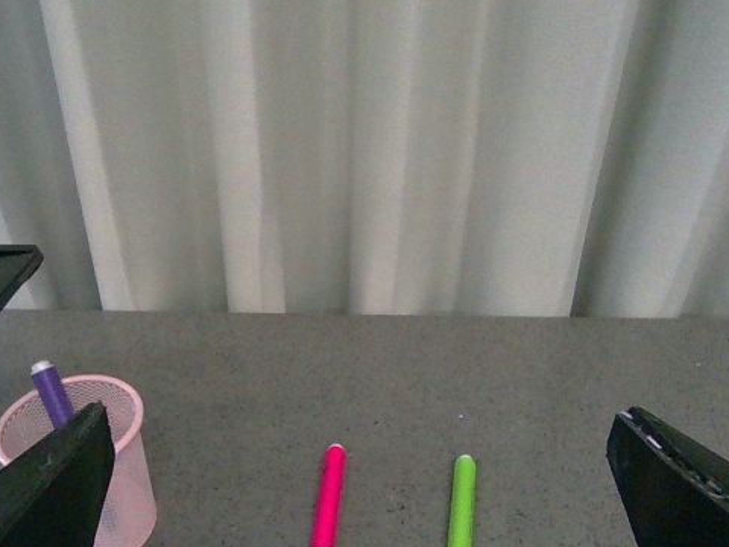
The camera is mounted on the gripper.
If a spotlight sweeping sideways lit the pink pen at (333, 479) first and then the purple pen at (46, 376), which way was it moving, left or right? Return JSON.
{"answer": "left"}
Tap the purple pen at (46, 376) on its left side, camera view. Does the purple pen at (46, 376) end up closer or farther, relative to the pink pen at (333, 479)? Return JSON.
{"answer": "closer"}
